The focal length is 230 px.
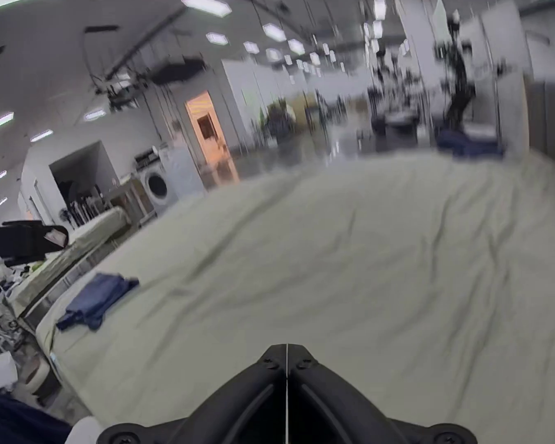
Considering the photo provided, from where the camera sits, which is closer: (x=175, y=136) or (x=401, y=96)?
(x=401, y=96)

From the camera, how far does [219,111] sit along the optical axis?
22.506 feet

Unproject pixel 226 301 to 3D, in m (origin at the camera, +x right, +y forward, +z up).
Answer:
(-0.093, 0.399, -0.143)

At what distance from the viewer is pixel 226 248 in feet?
1.944

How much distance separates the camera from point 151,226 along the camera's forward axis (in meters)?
1.103

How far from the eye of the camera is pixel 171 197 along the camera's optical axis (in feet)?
9.475

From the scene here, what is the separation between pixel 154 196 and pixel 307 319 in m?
3.229

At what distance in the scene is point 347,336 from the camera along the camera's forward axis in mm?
268

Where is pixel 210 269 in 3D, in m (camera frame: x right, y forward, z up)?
(-0.157, 0.519, -0.107)

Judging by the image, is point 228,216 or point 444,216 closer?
point 444,216

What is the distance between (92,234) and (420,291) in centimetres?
189.7

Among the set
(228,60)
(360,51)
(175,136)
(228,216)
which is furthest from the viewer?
(175,136)

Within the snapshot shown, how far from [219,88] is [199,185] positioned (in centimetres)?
501.2

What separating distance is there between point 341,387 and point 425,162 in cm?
97.4

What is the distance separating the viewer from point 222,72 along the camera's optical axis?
20.715 feet

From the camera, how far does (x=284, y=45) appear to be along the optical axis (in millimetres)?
6125

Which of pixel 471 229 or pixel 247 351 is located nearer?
pixel 247 351

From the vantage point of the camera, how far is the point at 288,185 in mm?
941

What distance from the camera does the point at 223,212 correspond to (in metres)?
0.874

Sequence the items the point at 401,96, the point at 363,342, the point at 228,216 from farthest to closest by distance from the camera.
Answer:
the point at 401,96, the point at 228,216, the point at 363,342

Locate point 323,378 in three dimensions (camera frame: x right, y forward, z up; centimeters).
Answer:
(1.6, 6.7, -5.3)

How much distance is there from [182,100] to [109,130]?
8.499ft

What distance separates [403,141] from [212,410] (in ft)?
13.328
